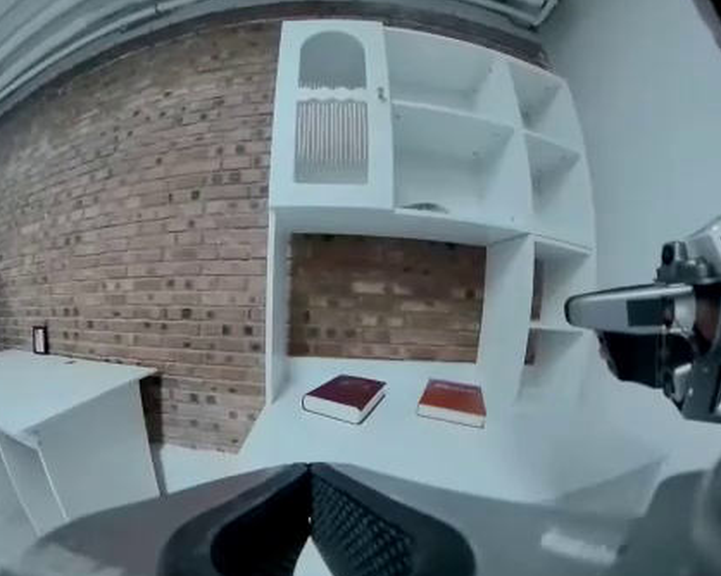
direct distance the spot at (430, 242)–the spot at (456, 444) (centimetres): 66.0
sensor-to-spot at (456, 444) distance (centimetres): 48.8
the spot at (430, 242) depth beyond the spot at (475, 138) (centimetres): 17.0
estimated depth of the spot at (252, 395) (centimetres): 84.2
